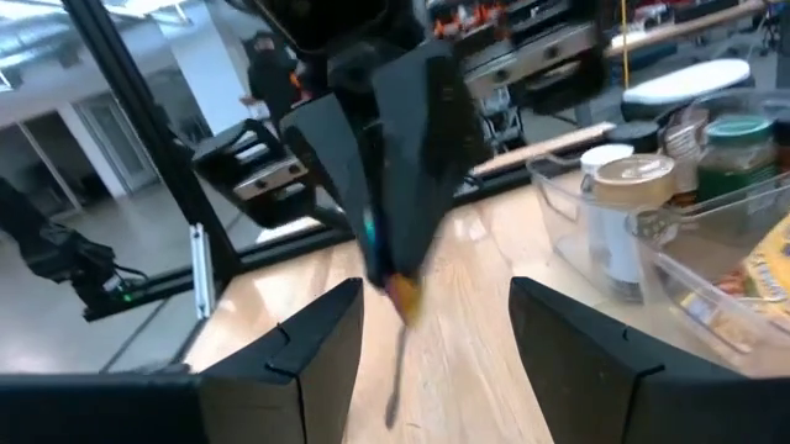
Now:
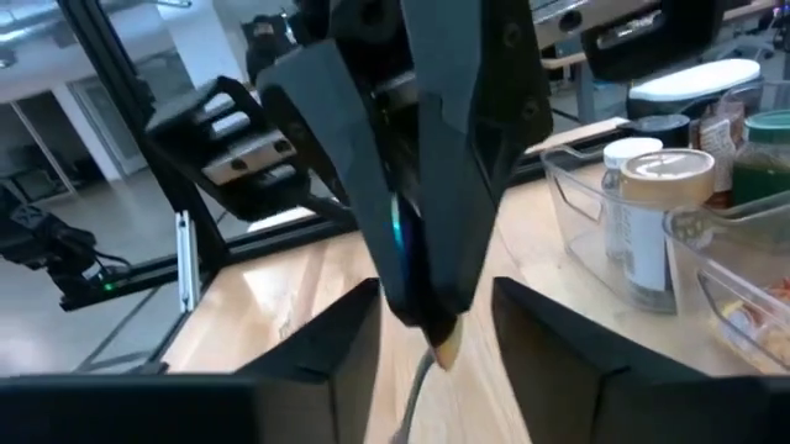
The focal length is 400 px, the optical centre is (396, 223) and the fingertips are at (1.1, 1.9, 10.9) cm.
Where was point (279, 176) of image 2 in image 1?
[291, 192]
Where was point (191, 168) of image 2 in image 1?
[225, 188]
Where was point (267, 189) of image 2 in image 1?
[282, 202]
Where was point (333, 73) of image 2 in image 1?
[334, 116]
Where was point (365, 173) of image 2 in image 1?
[356, 189]
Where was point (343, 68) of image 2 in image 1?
[341, 112]
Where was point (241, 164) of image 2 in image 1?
[262, 184]
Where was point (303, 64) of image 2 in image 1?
[313, 111]
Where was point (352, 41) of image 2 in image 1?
[346, 92]
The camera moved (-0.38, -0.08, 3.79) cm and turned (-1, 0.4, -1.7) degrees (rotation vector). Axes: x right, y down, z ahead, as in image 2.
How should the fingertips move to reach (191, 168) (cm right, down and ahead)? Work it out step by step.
Match in image 1: (225, 188)
Lens distortion: small
Without the rotation = (225, 188) rotated by (1, -0.4, 1.7) degrees = (223, 176)
Disparity in x = 223 − 191 = 32 px
Pixels from centre = 223 − 396 = -173 px
Depth = (focal length × move right − pixels from centre × move ahead) ÷ disparity = (400 × (-0.38) − (-173) × 3.79) ÷ 32 = (-152 − (-655.67)) ÷ 32 = 503.67 ÷ 32 = 15.7 cm
Right of the camera = (x − centre x) × depth ÷ focal length = (191 − 396) × 15.7 ÷ 400 = -8.0 cm
Down from the camera = (y − centre y) × depth ÷ focal length = (168 − 223) × 15.7 ÷ 400 = -2.2 cm
Offset = (right, down, depth) − fingertips = (-8.0, -2.2, 15.7) − (1.1, 1.9, 10.9) = (-9.1, -4.1, 4.8) cm
Would the fingertips close on that exact spot? no
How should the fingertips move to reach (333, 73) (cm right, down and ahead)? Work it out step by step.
Match in image 1: (334, 116)
Lens distortion: small
Without the rotation = (334, 116) rotated by (1, -0.4, 1.7) degrees = (334, 107)
Disparity in y = 107 − 73 = 34 px
Pixels from centre = 107 − 223 = -116 px
Depth = (focal length × move down − pixels from centre × move ahead) ÷ disparity = (400 × (-0.08) − (-116) × 3.79) ÷ 34 = (-32 − (-439.64)) ÷ 34 = 407.64 ÷ 34 = 12.0 cm
Right of the camera = (x − centre x) × depth ÷ focal length = (333 − 396) × 12.0 ÷ 400 = -1.9 cm
Down from the camera = (y − centre y) × depth ÷ focal length = (73 − 223) × 12.0 ÷ 400 = -4.5 cm
Offset = (right, down, depth) − fingertips = (-1.9, -4.5, 12.0) − (1.1, 1.9, 10.9) = (-3.0, -6.4, 1.1) cm
Would the fingertips close on that exact spot? no
